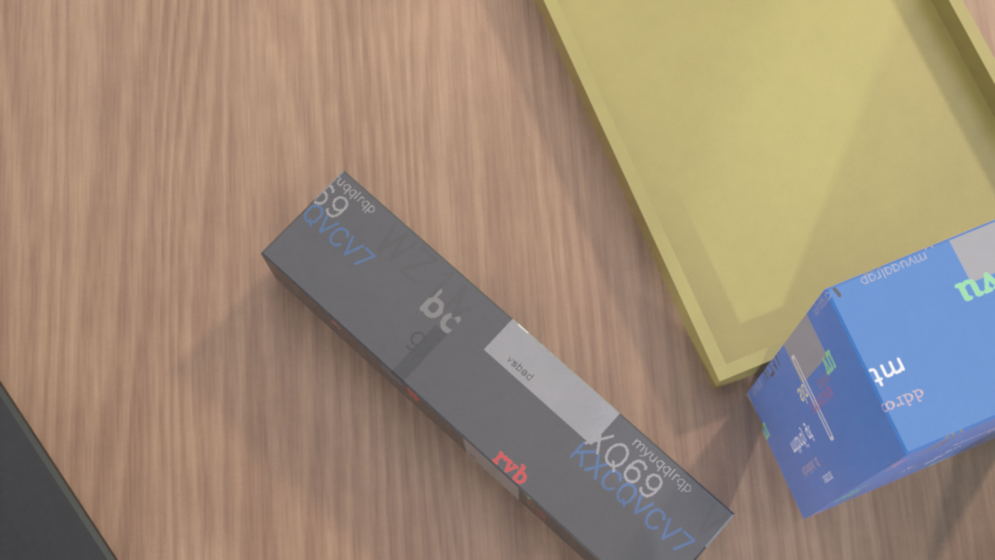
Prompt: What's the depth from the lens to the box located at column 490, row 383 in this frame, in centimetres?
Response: 56.5

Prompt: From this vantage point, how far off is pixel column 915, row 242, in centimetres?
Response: 61.4

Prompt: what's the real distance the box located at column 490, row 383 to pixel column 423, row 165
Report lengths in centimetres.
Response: 11.5

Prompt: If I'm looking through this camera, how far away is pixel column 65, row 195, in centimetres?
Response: 63.0

